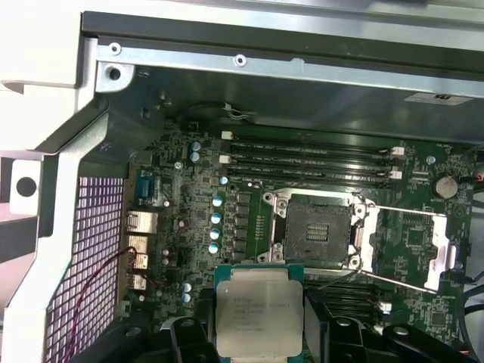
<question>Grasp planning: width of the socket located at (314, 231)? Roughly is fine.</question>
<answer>about 6 cm</answer>
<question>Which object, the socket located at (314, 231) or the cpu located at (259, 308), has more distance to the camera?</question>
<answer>the socket</answer>
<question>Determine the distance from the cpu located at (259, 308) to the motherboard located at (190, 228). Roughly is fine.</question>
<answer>about 14 cm</answer>
